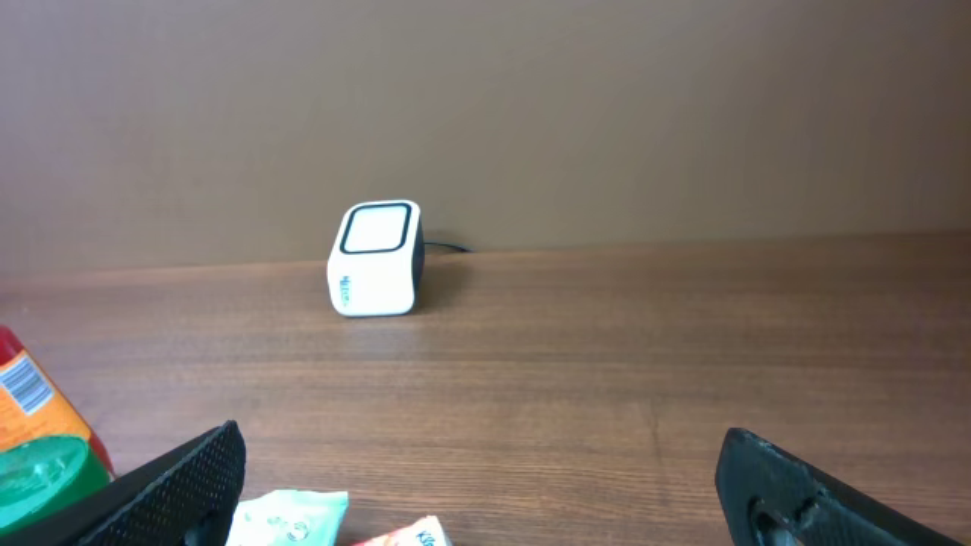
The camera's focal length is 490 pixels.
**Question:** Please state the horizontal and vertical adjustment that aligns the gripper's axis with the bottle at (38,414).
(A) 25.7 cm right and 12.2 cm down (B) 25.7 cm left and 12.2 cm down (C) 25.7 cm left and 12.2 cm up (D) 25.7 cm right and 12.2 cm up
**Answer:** B

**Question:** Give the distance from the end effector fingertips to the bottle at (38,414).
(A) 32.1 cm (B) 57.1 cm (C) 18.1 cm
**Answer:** A

